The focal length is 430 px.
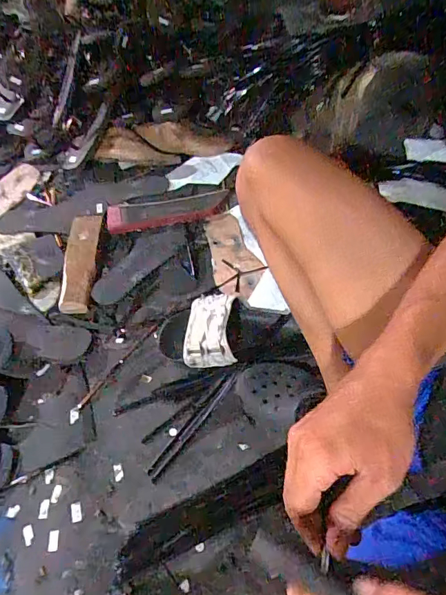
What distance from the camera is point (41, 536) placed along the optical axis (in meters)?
0.57

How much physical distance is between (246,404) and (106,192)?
627mm

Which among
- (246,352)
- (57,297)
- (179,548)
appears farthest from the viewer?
(57,297)

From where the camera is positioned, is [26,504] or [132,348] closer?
[26,504]

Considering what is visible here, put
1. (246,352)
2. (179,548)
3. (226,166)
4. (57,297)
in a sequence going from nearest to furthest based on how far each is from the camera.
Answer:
(179,548) < (246,352) < (57,297) < (226,166)

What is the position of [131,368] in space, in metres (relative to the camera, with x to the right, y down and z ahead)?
(-0.146, 0.113, 0.688)

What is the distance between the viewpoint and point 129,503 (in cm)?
58.7

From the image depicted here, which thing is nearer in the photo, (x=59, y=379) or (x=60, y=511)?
(x=60, y=511)

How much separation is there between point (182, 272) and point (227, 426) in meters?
0.29

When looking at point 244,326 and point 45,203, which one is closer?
point 244,326

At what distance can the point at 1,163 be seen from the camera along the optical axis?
1028 millimetres

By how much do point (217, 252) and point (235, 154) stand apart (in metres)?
0.28

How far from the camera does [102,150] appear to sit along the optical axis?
3.028 feet

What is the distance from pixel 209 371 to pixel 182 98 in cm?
57.1

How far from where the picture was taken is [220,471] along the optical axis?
0.60 m

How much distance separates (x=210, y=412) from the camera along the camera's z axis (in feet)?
2.07

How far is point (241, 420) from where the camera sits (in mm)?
621

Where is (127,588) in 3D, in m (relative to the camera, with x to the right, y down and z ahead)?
(-0.118, 0.358, 0.529)

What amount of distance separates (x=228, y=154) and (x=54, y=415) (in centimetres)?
63.2

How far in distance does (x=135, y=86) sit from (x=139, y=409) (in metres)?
0.61

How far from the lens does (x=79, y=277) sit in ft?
2.53

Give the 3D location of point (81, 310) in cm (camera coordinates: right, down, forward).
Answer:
(-24.6, 2.3, 75.0)

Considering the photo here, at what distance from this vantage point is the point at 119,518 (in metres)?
0.58
